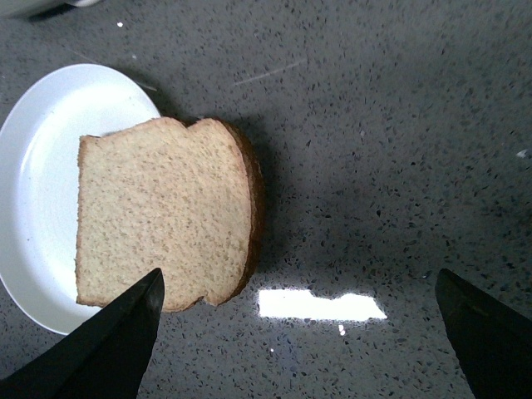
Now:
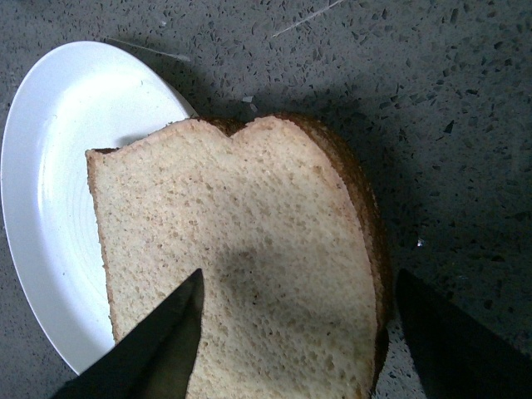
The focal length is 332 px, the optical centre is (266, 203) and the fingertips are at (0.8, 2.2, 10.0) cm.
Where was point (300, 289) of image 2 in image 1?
[215, 215]
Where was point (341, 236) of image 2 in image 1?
[238, 181]
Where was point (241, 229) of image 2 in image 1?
[186, 182]
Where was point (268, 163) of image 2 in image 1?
[205, 143]
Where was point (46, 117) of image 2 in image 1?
[45, 112]
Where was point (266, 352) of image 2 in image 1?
[191, 257]
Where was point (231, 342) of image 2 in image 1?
[170, 255]
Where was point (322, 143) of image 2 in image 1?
[234, 134]
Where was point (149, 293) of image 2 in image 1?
[113, 235]
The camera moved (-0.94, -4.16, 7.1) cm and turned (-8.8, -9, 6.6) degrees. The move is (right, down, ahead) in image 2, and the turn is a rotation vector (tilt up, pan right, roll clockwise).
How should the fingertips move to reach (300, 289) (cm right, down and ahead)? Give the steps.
Same point in image 1: (215, 215)
Lens distortion: small
With the camera's turn undone = (215, 215) rotated by (8.8, 9, -6.6) degrees = (266, 167)
Disparity in y = 167 − 289 = -122 px
Pixels from centre = 167 − 203 = -36 px
Depth = (focal length × move down − pixels from centre × move ahead) ÷ disparity = (332 × (-4.16) − (-36) × 7.1) ÷ (-122) = (-1381.12 − (-255.6)) ÷ (-122) = -1125.52 ÷ (-122) = 9.2 cm
Right of the camera = (x − centre x) × depth ÷ focal length = (300 − 266) × 9.2 ÷ 332 = 0.9 cm
Down from the camera = (y − centre y) × depth ÷ focal length = (289 − 203) × 9.2 ÷ 332 = 2.4 cm
From the fingertips = (right, down, depth) − fingertips = (0.9, 2.4, 9.2) − (0.8, 2.2, 10.0) = (0.1, 0.2, -0.8) cm
Between the fingers? yes
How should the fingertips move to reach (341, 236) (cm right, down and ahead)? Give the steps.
Same point in image 1: (238, 181)
Lens distortion: small
With the camera's turn undone = (238, 181) rotated by (8.8, 9, -6.6) degrees = (285, 129)
Disparity in y = 129 − 236 = -107 px
Pixels from centre = 129 − 203 = -74 px
Depth = (focal length × move down − pixels from centre × move ahead) ÷ disparity = (332 × (-4.16) − (-74) × 7.1) ÷ (-107) = (-1381.12 − (-525.4)) ÷ (-107) = -855.72 ÷ (-107) = 8.0 cm
Right of the camera = (x − centre x) × depth ÷ focal length = (341 − 266) × 8.0 ÷ 332 = 1.8 cm
Down from the camera = (y − centre y) × depth ÷ focal length = (236 − 203) × 8.0 ÷ 332 = 0.8 cm
From the fingertips = (right, down, depth) − fingertips = (1.8, 0.8, 8.0) − (0.8, 2.2, 10.0) = (1.0, -1.4, -2.0) cm
Between the fingers? no
